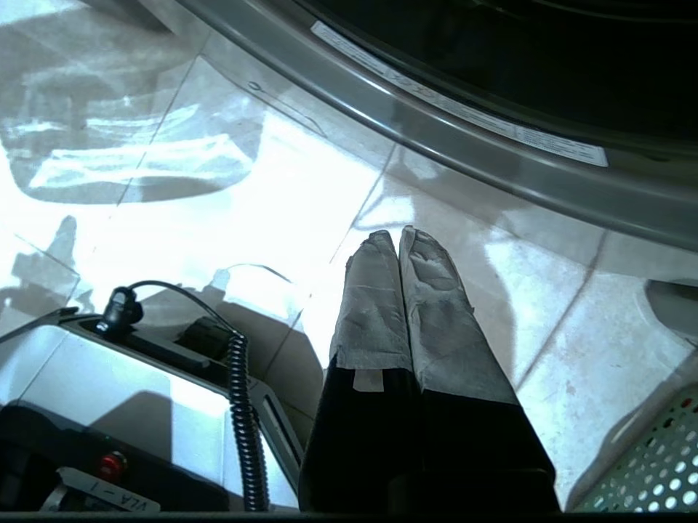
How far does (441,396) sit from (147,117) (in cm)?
77.3

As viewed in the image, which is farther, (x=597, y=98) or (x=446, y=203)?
(x=446, y=203)

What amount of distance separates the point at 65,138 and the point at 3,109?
4.61 inches

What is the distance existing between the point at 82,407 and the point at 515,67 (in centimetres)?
52.0

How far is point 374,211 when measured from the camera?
0.730m

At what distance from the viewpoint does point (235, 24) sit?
0.376 m

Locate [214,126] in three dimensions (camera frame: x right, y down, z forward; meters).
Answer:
(-0.205, -0.205, 0.726)

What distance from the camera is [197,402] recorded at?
1.594ft

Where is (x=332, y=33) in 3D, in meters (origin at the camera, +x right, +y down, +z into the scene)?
(-0.012, -0.167, 0.347)

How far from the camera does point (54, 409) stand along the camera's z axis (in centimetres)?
50.3

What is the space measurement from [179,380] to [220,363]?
0.197ft

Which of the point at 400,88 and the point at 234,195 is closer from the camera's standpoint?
the point at 400,88

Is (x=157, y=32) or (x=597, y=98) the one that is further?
(x=157, y=32)

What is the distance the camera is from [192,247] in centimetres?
74.1

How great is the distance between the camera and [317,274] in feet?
2.419

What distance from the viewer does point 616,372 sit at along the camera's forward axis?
69.6 centimetres

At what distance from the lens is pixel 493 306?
0.718 m

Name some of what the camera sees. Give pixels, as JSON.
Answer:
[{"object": "coiled cable", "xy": [246, 426]}]
